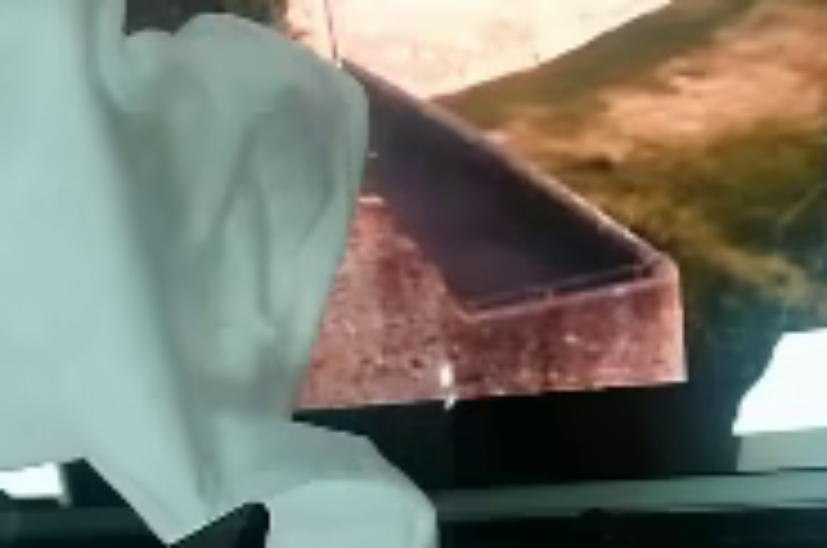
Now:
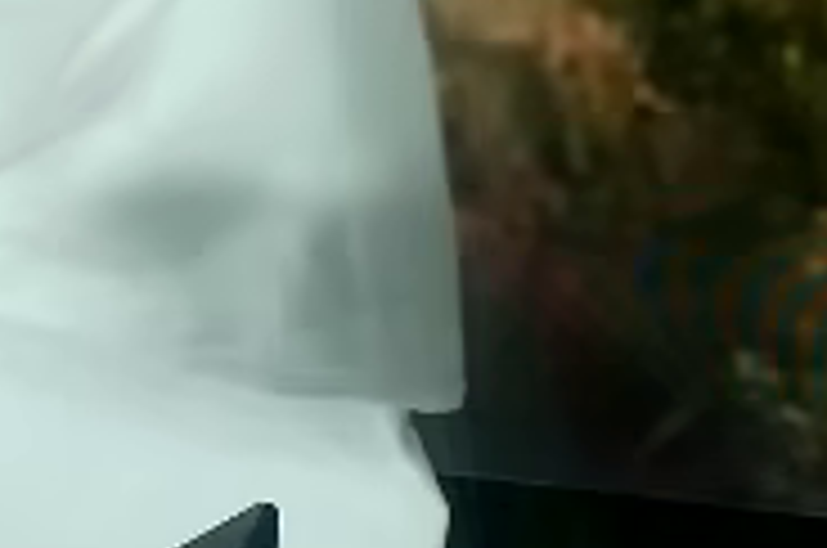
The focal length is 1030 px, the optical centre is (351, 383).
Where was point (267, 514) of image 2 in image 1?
on the gripper
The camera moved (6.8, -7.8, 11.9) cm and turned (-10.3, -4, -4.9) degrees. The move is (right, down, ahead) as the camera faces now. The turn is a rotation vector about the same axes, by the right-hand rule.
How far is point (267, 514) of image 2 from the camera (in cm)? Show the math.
Same point in image 1: it moves with the camera, so can't triangulate
Estimated depth ≈ 16.1 cm
